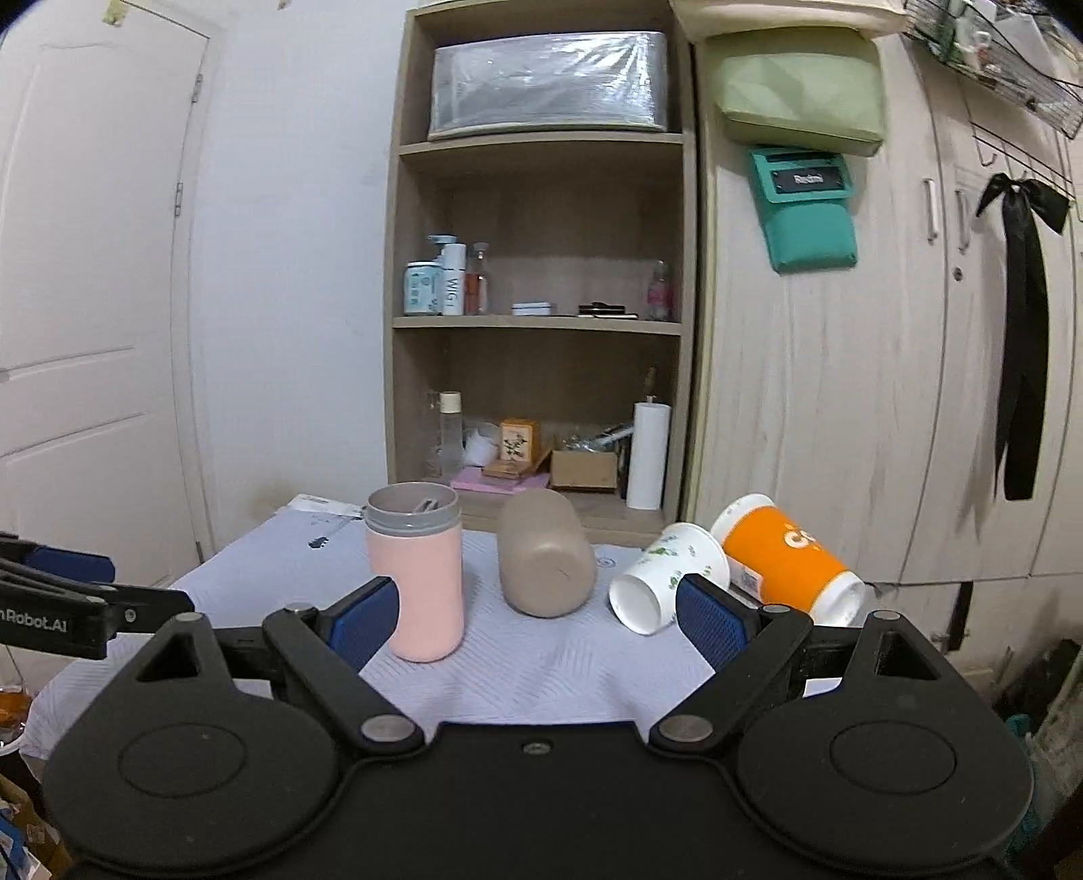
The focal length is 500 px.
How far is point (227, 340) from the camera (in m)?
1.220
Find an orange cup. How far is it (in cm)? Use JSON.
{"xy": [803, 575], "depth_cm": 34.7}
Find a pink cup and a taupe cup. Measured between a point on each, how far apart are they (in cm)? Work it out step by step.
Pink cup: at (415, 524), depth ≈ 28.3 cm
Taupe cup: at (547, 557), depth ≈ 36.1 cm
Difference in the image plane ≈ 8.4 cm
Depth difference = 36.1 − 28.3 = 7.8 cm
Distance = √(difference in the image plane² + depth difference²) = √(8.4² + 7.8²) = 11.5 cm
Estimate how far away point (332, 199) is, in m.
1.071
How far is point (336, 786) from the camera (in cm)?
4.5
